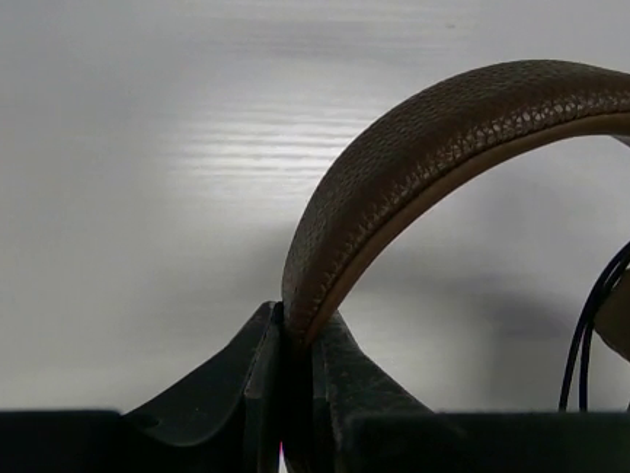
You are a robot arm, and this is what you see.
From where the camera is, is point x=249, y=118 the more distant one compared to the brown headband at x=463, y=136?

Yes

